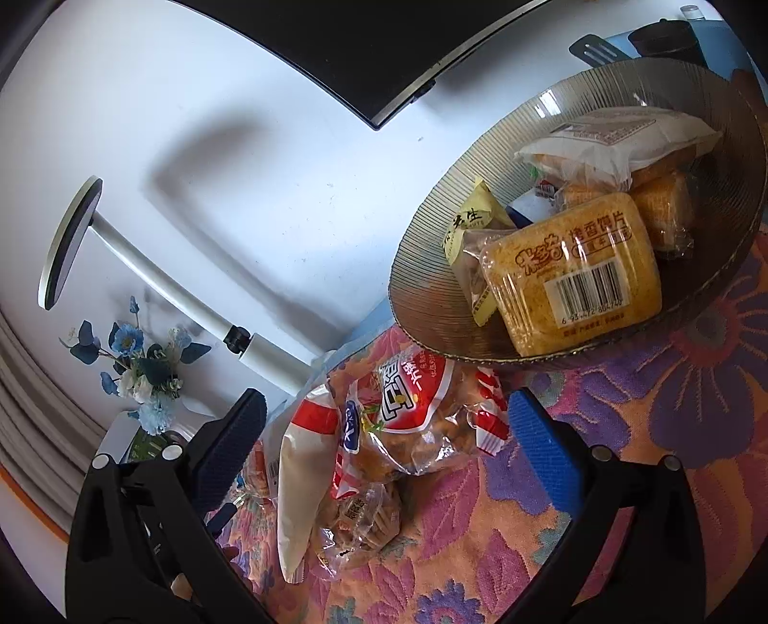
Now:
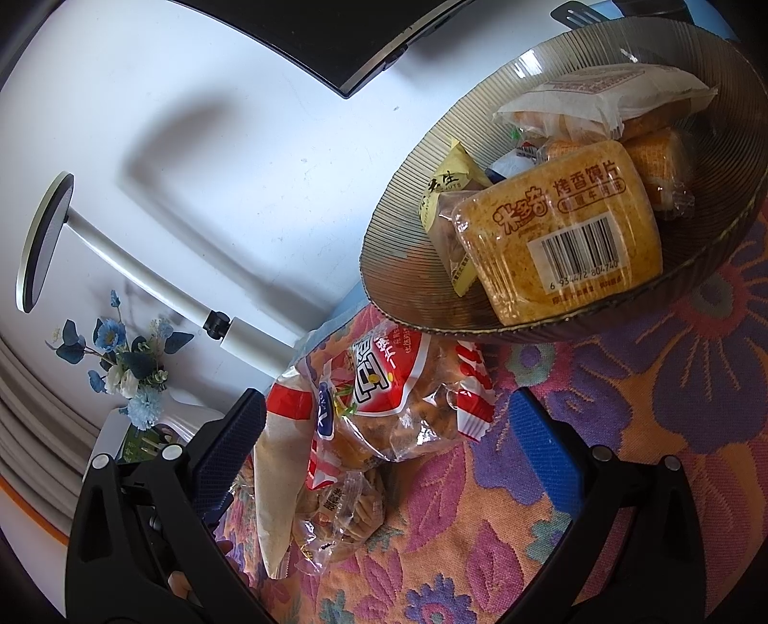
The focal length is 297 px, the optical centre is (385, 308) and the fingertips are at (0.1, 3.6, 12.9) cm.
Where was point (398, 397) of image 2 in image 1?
[422, 416]
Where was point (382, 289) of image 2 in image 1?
[410, 317]
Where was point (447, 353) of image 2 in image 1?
[468, 377]
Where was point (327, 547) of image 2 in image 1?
[345, 554]
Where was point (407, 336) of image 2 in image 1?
[432, 361]
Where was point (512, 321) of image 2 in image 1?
[528, 352]
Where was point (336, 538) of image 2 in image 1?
[354, 546]
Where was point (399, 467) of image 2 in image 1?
[415, 482]
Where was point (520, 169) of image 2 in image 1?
[538, 210]
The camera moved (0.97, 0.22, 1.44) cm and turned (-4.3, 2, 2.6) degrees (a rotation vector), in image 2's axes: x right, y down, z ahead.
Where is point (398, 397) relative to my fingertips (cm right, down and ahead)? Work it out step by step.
In image 1: (422, 416)
Lens distortion: too large to triangulate
Depth by eye ≈ 13.2 cm
Right of the camera = (x − centre x) × depth / focal length = (398 − 385) × 13.2 / 297 = 0.6 cm
Down from the camera = (y − centre y) × depth / focal length = (397 − 308) × 13.2 / 297 = 4.0 cm
From the fingertips = (right, down, depth) − fingertips = (0.6, 4.0, 13.2) − (0.1, 3.6, 12.9) = (0.5, 0.4, 0.3) cm
Between the fingers? yes
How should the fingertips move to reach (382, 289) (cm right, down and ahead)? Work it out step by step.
In image 1: (410, 317)
Lens distortion: small
Corrected for the turn = (410, 317) rotated by (4.3, -2, -2.6) degrees = (399, 294)
Disparity in x = 399 − 382 = 17 px
Pixels from centre = 399 − 385 = 14 px
Depth = (focal length × move right − pixels from centre × move ahead) / disparity = (297 × 0.97 − 14 × 1.44) / 17 = (288.09 − 20.16) / 17 = 267.93 / 17 = 15.8 cm
Right of the camera = (x − centre x) × depth / focal length = (382 − 385) × 15.8 / 297 = -0.2 cm
Down from the camera = (y − centre y) × depth / focal length = (289 − 308) × 15.8 / 297 = -1.0 cm
From the fingertips = (right, down, depth) − fingertips = (-0.2, -1.0, 15.8) − (0.1, 3.6, 12.9) = (-0.3, -4.6, 2.9) cm
Between the fingers? no
